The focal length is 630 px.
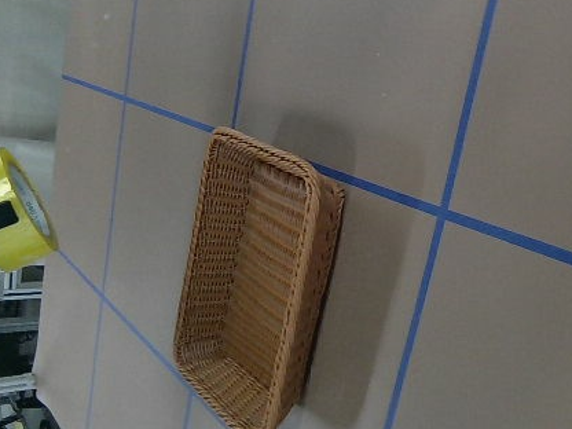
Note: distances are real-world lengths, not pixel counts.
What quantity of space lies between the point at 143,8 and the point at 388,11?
63.8 centimetres

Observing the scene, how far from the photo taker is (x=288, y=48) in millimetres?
802

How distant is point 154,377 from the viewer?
3.609 ft

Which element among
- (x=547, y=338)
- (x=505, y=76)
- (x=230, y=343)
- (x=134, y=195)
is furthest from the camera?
(x=134, y=195)

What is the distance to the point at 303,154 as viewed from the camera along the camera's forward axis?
77.1 cm

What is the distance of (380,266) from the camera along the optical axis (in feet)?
2.161

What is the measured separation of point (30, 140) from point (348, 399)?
5.611 ft

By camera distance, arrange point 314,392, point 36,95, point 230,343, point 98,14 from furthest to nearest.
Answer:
point 36,95, point 98,14, point 230,343, point 314,392

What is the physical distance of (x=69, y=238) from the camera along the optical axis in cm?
148.9

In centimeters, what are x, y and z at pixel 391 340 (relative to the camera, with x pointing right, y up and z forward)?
(10.8, -13.0, 64.3)

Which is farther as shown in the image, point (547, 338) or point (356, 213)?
point (356, 213)

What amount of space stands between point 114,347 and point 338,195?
2.432 feet

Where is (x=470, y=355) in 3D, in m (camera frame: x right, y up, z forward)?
(0.168, -0.128, 0.563)

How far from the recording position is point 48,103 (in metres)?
2.099

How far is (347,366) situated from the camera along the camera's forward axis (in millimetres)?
696

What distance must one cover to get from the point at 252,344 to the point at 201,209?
0.627ft

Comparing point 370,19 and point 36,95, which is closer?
point 370,19

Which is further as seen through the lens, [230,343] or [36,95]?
[36,95]

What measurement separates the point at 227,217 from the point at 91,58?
70.4cm

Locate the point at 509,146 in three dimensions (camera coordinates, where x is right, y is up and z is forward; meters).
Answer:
(0.191, 0.058, 0.538)

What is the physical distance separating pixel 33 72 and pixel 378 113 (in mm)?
1685

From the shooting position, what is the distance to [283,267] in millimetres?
784

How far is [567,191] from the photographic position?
494 mm
